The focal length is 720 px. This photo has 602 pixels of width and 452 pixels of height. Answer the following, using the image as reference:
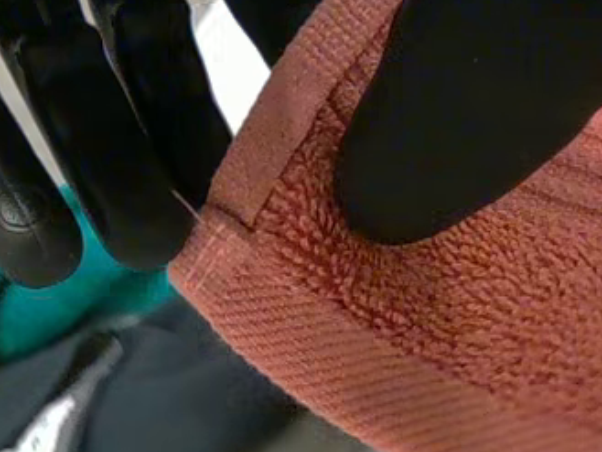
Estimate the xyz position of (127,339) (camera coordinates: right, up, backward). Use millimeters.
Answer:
(-76, -50, -308)

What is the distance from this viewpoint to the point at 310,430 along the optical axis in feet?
0.767

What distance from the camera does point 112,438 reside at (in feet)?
0.775

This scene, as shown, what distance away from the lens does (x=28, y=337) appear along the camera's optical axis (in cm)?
38.9

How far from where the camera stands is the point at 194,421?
232mm

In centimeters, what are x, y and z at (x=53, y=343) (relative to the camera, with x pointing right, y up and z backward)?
(-14.1, -6.7, -39.6)

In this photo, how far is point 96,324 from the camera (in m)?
0.387

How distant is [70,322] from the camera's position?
385mm

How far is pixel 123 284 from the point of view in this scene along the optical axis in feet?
1.192

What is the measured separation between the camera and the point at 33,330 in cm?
38.6

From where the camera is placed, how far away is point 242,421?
232 mm

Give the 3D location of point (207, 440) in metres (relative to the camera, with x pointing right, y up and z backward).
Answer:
(-0.030, -0.070, -0.228)
